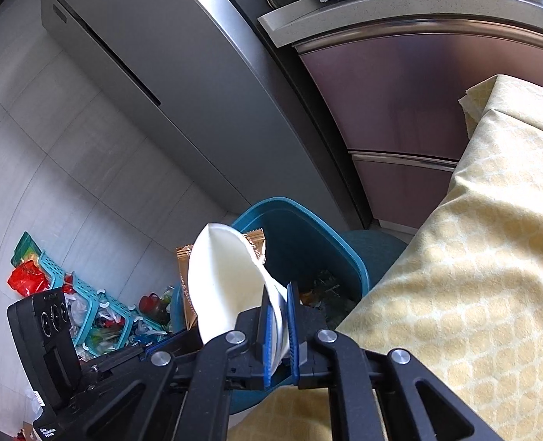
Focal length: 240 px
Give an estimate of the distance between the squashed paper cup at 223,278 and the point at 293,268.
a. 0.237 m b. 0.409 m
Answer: a.
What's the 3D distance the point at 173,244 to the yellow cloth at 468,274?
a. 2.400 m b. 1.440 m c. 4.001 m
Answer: b.
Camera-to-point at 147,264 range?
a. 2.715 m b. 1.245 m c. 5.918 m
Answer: b.
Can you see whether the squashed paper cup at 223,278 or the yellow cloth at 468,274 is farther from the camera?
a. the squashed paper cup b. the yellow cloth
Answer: a.
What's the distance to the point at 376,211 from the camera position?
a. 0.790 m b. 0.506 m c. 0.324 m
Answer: a.
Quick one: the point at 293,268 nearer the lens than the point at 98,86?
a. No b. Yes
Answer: b.
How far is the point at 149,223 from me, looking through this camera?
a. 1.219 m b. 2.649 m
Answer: a.
